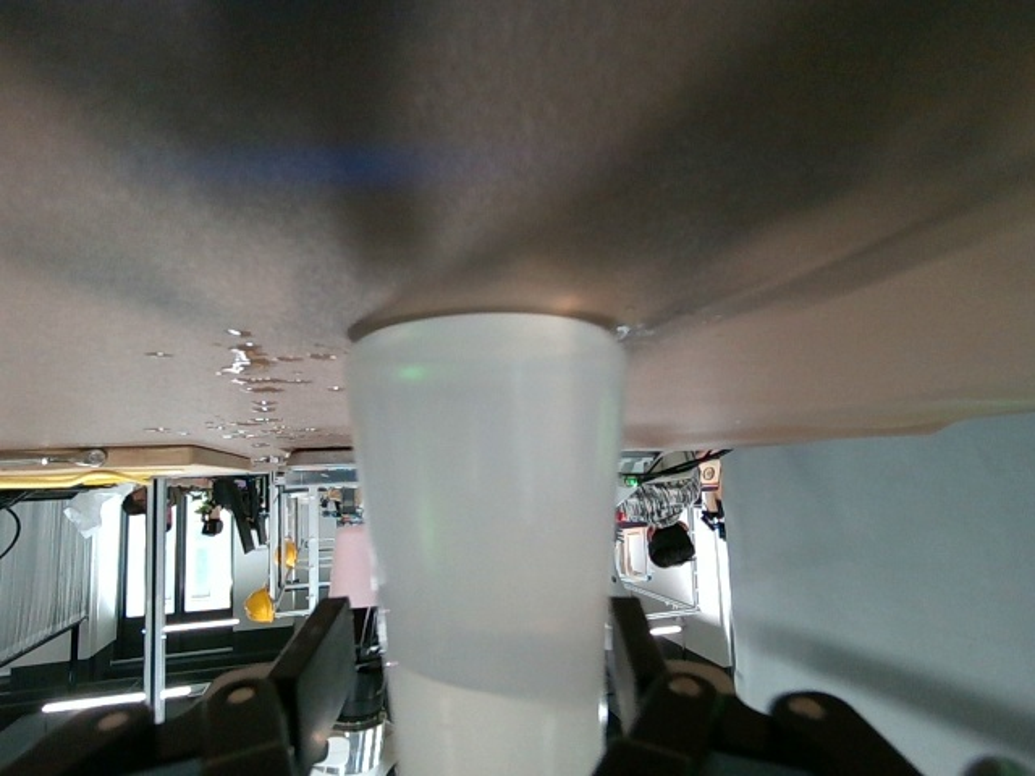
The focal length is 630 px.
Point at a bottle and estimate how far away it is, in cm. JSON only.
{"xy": [487, 487], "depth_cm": 13.2}
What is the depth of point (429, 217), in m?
0.083
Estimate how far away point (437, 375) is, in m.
0.131
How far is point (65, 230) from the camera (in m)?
0.081
